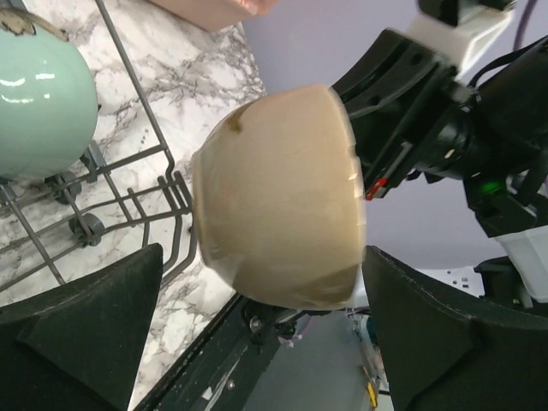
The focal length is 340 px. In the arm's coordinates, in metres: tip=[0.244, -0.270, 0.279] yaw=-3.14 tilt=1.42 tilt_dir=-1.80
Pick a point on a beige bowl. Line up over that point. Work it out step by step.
Beige bowl: pixel (280, 213)
Where the gripper would land: (261, 252)
Error right in the image ~ -0.017 m (measured parallel to the ground, though from here the point appears right of the landing spot)
Error up in the image ~ 0.008 m
Image right, in the arm's axes = (cos(yaw), sin(yaw)) = (cos(-3.14), sin(-3.14)) = (-1.000, -0.002)
Image up, in the arm's axes = (-sin(yaw), cos(yaw)) = (0.002, -1.000)
Move = error right * image right + error up * image up = -0.017 * (-1.000, -0.002) + 0.008 * (0.002, -1.000) = (0.017, -0.008) m
Target = tip + move = (0.244, -0.270) + (0.017, -0.008) = (0.261, -0.278) m
Distance to move = sqrt(0.017**2 + (-0.008)**2) = 0.019 m
Lined up already (within 0.02 m)? 0.019 < 0.02, so yes
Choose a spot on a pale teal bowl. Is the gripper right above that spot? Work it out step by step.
Pale teal bowl: pixel (48, 94)
Where the gripper would land: (261, 252)
Error right in the image ~ -0.060 m
Error up in the image ~ 0.110 m
Image right, in the arm's axes = (cos(yaw), sin(yaw)) = (cos(-3.14), sin(-3.14)) = (-1.000, -0.002)
Image up, in the arm's axes = (-sin(yaw), cos(yaw)) = (0.002, -1.000)
Move = error right * image right + error up * image up = -0.060 * (-1.000, -0.002) + 0.110 * (0.002, -1.000) = (0.060, -0.110) m
Target = tip + move = (0.244, -0.270) + (0.060, -0.110) = (0.304, -0.380) m
Distance to move = sqrt(0.060**2 + (-0.110)**2) = 0.125 m
Lined up (within 0.02 m)? 0.125 >= 0.02, so no
